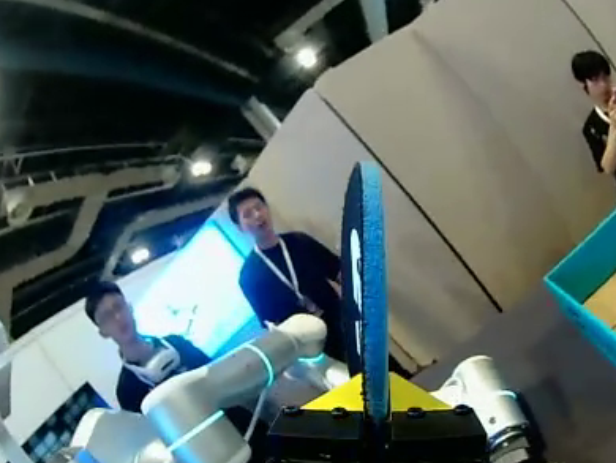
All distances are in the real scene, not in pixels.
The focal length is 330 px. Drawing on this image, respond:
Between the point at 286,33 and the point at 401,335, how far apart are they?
492.9 centimetres

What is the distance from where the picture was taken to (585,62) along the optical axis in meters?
0.95

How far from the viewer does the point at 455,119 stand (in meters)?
1.54

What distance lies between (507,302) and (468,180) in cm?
71.5

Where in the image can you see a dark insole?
(365, 275)

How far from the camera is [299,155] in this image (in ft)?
5.93

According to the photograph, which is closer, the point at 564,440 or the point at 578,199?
the point at 564,440

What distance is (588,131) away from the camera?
1.14 meters

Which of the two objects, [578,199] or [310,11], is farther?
[310,11]

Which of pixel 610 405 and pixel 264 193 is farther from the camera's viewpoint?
pixel 264 193

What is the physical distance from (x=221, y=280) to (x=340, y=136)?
1.18 meters

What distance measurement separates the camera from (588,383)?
1.366 feet

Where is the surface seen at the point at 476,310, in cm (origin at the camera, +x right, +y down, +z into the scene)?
(91.7, 43.6, 162.7)

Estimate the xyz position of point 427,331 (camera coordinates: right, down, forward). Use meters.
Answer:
(0.713, 0.609, 1.866)

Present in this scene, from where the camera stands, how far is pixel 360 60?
5.129 ft

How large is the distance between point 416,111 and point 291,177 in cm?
78.5

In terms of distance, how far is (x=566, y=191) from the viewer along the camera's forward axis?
144.8 cm

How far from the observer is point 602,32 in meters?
0.99
